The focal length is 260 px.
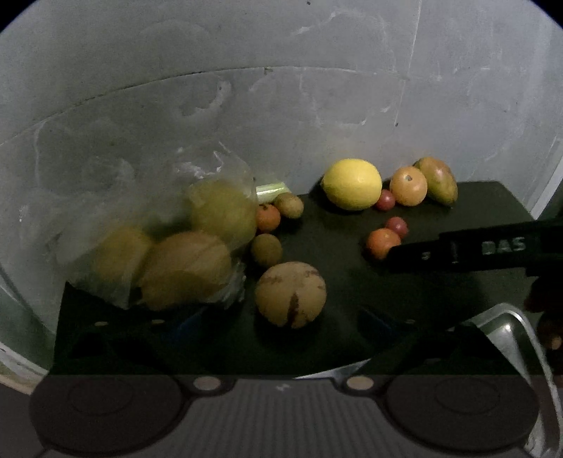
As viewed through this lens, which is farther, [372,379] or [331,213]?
[331,213]

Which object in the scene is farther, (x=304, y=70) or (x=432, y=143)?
(x=432, y=143)

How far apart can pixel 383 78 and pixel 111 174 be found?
26.8 cm

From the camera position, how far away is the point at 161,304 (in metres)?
0.138

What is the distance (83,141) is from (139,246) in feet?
0.387

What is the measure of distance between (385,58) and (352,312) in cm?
22.8

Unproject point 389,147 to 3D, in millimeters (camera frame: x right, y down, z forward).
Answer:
(114, -102, 260)

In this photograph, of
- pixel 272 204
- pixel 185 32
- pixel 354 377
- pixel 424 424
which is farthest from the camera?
pixel 272 204

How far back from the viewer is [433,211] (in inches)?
10.73

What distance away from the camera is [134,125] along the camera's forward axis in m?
0.169

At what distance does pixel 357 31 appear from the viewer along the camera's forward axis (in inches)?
6.41

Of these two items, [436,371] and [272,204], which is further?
[272,204]

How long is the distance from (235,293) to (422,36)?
0.957 feet

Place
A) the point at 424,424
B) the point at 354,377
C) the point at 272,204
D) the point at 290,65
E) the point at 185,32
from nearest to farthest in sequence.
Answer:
the point at 424,424
the point at 354,377
the point at 185,32
the point at 290,65
the point at 272,204

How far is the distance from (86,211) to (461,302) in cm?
32.3

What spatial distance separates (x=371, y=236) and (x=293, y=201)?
7.6 centimetres

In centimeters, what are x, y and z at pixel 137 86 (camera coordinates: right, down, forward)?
(-11.7, -11.7, 14.9)

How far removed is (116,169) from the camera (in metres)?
0.177

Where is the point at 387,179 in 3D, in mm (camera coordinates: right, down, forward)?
(121, -71, 291)

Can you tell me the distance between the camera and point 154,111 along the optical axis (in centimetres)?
16.8

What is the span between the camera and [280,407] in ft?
0.157

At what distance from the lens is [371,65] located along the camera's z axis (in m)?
0.189

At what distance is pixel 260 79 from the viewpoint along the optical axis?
0.179m
